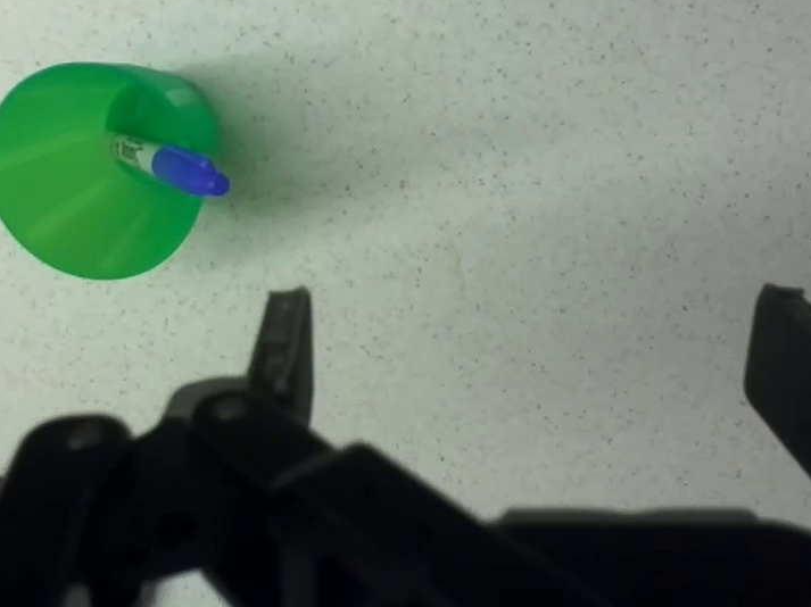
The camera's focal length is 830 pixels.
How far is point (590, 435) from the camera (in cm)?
39.8
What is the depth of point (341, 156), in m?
0.37
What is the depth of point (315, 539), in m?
0.09
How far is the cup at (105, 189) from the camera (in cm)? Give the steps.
Real size ~ 7.8 cm
Endpoints: (105, 64), (105, 280)
Apparent size = 280 - 64 = 216 px
Depth = focal length * real size / apparent size = 830 * 7.8 / 216 = 30.0 cm
